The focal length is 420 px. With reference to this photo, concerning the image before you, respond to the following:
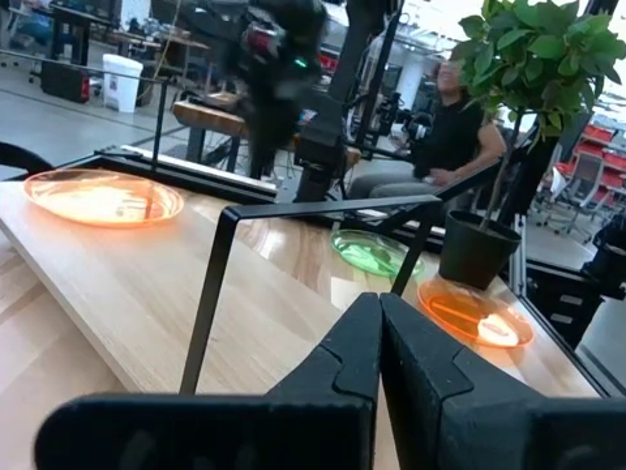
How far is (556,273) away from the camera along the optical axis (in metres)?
0.769

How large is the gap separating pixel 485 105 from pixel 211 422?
0.622m

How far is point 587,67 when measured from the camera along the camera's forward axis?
0.473 m

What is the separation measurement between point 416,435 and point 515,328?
0.561m

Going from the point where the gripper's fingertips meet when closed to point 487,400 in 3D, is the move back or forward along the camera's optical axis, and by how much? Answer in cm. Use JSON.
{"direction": "back", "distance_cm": 5.4}

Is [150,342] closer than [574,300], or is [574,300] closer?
[150,342]

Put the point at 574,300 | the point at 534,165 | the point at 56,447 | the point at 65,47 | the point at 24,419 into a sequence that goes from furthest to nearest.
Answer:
the point at 65,47 > the point at 574,300 > the point at 534,165 > the point at 24,419 > the point at 56,447

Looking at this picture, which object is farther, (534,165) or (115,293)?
(534,165)

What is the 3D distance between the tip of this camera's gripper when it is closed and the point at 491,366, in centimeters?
4.4

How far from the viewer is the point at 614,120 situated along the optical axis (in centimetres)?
363.9

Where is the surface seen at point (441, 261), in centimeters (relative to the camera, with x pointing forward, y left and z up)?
(69.5, -21.7, -4.5)

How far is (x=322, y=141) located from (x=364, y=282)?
0.873ft

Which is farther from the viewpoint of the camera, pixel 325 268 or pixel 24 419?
pixel 325 268

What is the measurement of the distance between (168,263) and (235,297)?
8.0 cm

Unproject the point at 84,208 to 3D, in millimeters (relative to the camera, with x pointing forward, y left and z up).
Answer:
(475, 247, 29)

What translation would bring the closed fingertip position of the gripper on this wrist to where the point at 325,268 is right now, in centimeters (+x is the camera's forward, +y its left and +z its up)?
(48.5, 0.0, -2.7)

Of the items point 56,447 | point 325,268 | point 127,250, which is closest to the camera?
point 56,447

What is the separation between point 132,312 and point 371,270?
362 millimetres

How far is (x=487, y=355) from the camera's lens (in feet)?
1.576

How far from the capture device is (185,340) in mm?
322

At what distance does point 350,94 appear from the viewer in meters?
0.723

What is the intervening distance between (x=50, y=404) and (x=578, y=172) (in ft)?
14.760

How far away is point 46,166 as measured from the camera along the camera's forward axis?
0.602 metres

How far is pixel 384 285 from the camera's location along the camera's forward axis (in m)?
0.589

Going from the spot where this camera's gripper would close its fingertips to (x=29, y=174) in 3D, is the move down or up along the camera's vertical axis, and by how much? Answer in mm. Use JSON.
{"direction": "up", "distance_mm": 102}

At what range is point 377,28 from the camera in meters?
0.695

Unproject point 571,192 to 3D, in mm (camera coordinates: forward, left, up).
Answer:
(3872, -2499, 409)
